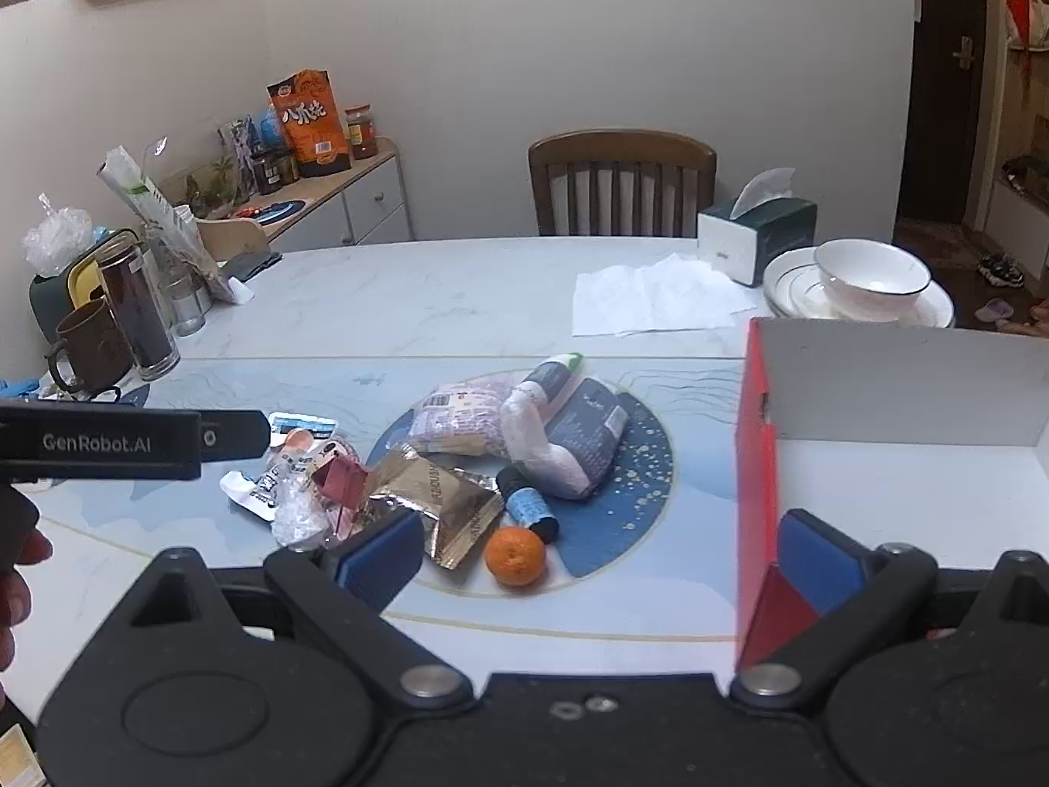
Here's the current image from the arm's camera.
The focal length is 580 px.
[request] If the fingers spread to 0.6in, is the small orange at pixel 514,555 narrow enough for them? Answer yes or no.
[reply] No.
[request] Would a person carrying the small orange at pixel 514,555 over to the bowl at pixel 862,265 have to move it toward the right or the left side of the photo?
[reply] Right.
[request] Relative to the bowl at pixel 862,265, is the small orange at pixel 514,555 up or down in the image?
[reply] Down.
